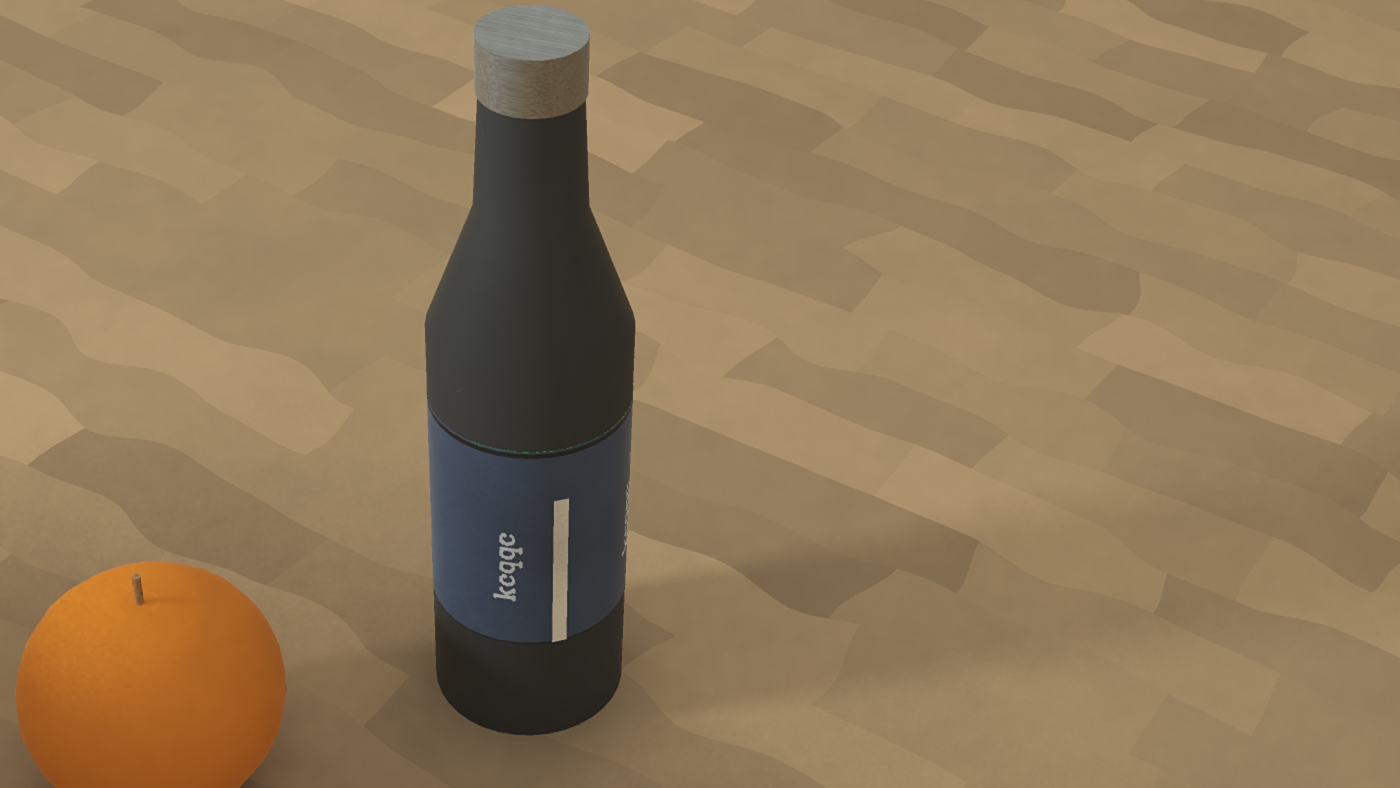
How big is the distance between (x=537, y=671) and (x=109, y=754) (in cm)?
13.0

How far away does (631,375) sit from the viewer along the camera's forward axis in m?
0.615

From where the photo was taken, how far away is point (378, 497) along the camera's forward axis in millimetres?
757

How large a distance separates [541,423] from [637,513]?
16.7 centimetres

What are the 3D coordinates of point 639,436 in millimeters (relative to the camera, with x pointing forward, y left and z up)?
(792, 22, -16)

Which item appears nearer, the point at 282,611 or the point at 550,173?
the point at 550,173

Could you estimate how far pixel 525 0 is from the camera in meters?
1.056

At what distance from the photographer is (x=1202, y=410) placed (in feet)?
2.697

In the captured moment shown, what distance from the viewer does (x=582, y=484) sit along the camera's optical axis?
61.5 centimetres

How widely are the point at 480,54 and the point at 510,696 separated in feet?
0.698

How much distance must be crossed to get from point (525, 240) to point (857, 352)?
288mm

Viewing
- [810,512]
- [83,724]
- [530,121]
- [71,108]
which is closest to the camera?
[530,121]

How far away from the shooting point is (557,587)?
2.083ft

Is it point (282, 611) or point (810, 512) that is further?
point (810, 512)

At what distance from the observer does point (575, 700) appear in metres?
0.669

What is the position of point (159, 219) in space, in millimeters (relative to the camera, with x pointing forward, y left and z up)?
(888, 224, 72)

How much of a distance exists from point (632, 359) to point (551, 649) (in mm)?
99

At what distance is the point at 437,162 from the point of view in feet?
3.064

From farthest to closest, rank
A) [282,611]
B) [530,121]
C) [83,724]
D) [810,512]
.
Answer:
1. [810,512]
2. [282,611]
3. [83,724]
4. [530,121]

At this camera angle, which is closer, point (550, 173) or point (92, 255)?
point (550, 173)

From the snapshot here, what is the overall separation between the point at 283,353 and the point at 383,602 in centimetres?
14.5

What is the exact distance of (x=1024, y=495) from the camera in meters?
0.776

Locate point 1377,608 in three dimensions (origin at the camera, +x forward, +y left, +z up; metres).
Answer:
(0.738, -0.234, -0.074)
